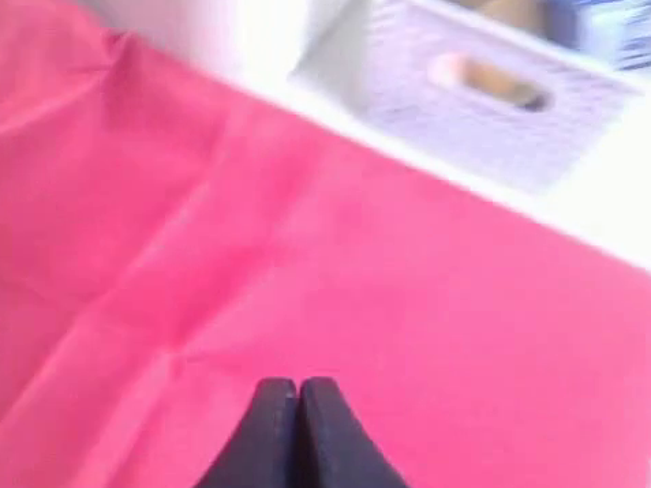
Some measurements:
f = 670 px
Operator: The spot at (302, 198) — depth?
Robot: Roughly 33 cm
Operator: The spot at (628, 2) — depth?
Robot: Roughly 32 cm
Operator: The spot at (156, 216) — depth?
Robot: Roughly 31 cm
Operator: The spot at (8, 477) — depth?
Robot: Roughly 25 cm
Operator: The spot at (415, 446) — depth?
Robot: Roughly 27 cm
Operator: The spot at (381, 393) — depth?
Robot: Roughly 28 cm
